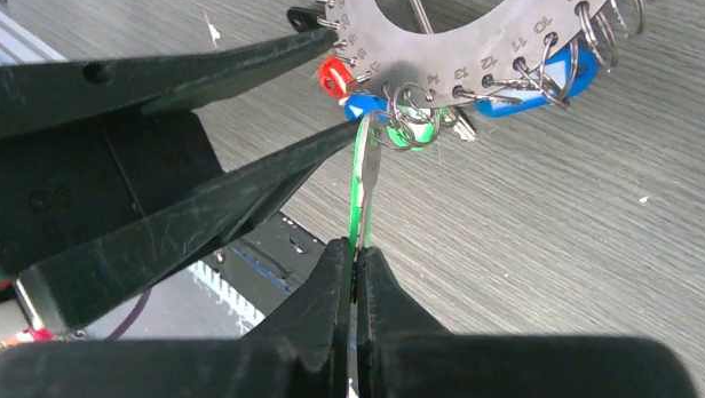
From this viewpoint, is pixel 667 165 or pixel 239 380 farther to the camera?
pixel 667 165

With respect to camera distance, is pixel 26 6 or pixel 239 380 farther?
pixel 26 6

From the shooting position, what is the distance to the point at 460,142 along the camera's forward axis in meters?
0.240

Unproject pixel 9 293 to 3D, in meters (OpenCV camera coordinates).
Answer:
(-0.104, 0.029, 0.152)

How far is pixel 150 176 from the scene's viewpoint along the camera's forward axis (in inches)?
7.30

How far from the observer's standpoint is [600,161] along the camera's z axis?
20.2cm

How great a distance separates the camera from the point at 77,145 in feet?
0.547

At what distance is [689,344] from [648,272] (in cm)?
3.6

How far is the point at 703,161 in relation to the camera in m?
0.178

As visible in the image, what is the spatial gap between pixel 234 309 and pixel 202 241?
0.282 m

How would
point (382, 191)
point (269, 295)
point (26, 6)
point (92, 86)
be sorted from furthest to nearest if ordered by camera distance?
point (26, 6) → point (269, 295) → point (382, 191) → point (92, 86)

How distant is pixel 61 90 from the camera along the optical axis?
0.151 m

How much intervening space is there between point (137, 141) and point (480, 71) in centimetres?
12.6

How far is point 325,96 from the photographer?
0.283 metres

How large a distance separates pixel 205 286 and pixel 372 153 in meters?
0.353

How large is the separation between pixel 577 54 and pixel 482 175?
100 mm

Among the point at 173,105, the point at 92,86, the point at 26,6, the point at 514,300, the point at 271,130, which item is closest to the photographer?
the point at 92,86

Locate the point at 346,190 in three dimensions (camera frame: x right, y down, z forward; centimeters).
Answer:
(-0.4, -0.5, 30.1)

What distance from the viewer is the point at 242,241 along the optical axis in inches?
15.40

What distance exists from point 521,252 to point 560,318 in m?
0.038

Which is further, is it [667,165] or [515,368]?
[667,165]

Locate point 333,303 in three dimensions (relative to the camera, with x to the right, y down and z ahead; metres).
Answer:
(-0.003, 0.020, 0.094)

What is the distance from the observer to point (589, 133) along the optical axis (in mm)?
200
